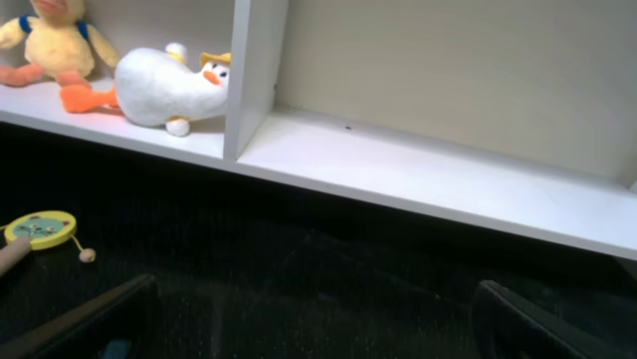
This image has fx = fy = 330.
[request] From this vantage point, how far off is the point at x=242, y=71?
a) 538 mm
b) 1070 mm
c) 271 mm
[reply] c
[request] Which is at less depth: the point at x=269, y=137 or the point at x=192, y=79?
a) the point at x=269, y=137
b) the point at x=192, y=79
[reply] b
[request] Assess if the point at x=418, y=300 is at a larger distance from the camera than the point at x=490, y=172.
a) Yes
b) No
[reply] b
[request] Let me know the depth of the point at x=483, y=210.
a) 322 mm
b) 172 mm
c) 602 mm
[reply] a
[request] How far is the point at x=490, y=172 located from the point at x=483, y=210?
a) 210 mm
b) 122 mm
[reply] b
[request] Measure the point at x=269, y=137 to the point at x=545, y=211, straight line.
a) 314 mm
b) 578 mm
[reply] a
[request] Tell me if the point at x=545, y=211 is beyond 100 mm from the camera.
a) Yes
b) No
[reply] a
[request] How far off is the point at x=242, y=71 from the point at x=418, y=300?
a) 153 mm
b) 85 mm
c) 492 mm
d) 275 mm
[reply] d
